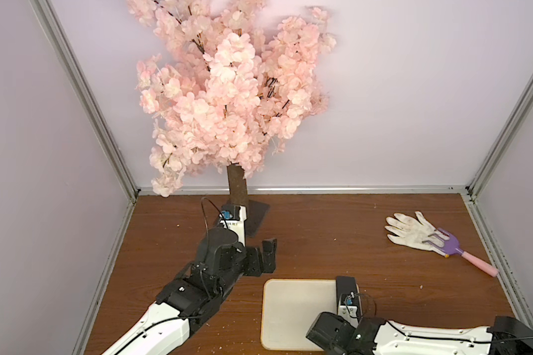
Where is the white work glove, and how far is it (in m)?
(403, 229), 1.123 m
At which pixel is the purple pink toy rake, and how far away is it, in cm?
(451, 247), 106.5 cm
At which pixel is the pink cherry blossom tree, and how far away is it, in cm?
(208, 112), 63.3 cm
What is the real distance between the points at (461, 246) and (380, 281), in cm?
27.5
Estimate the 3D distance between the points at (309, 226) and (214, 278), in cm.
61.1
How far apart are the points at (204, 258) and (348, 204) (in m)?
0.74
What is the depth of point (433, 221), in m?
1.14
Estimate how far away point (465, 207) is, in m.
1.19
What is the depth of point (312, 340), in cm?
69.5
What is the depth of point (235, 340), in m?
0.91
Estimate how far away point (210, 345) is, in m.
0.90
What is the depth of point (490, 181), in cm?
119.8
